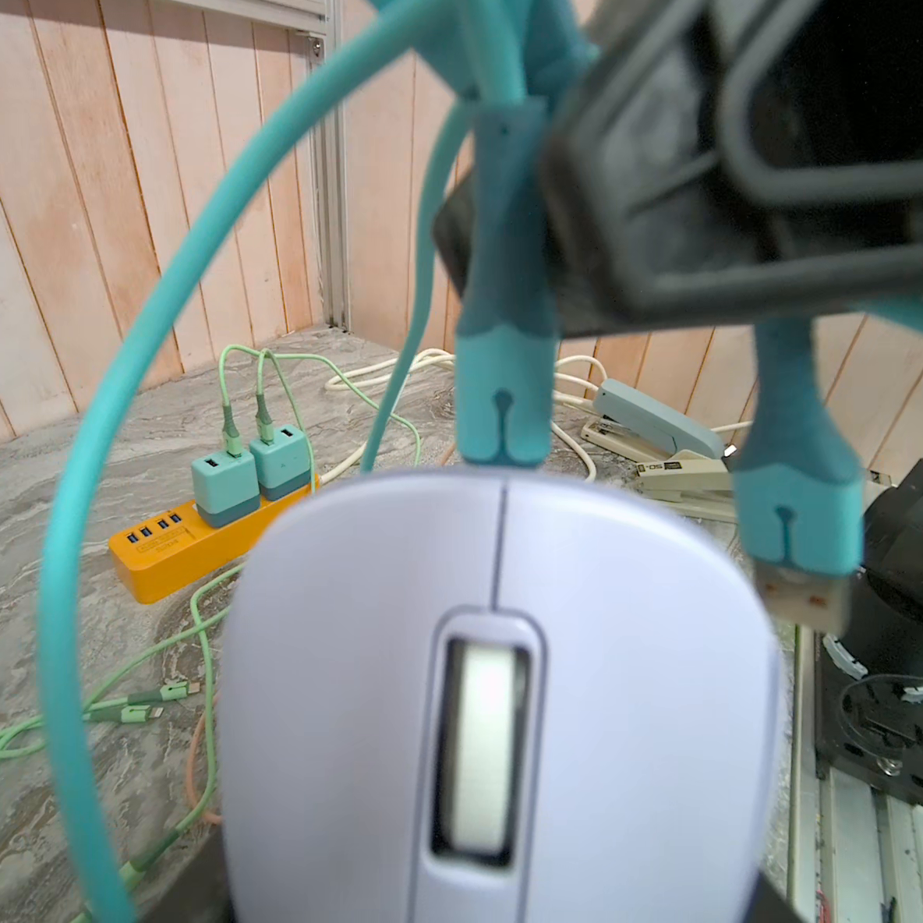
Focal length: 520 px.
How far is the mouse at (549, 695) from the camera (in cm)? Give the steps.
Physical size: about 6.4 cm
Edge pixels: (220, 695), (785, 695)
Size in pixels = 785 - 220 = 565 px
Distance = focal length * physical size / size in pixels = 520 * 6.4 / 565 = 5.9 cm
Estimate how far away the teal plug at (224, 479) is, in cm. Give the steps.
Physical size: about 4.8 cm
Edge pixels: (220, 452), (231, 521)
Size in pixels = sqrt((231 - 220)^2 + (521 - 452)^2) = 70 px
Distance = focal length * physical size / size in pixels = 520 * 4.8 / 70 = 35.7 cm
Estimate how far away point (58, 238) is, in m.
0.53
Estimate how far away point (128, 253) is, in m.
0.59
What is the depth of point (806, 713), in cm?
34.2
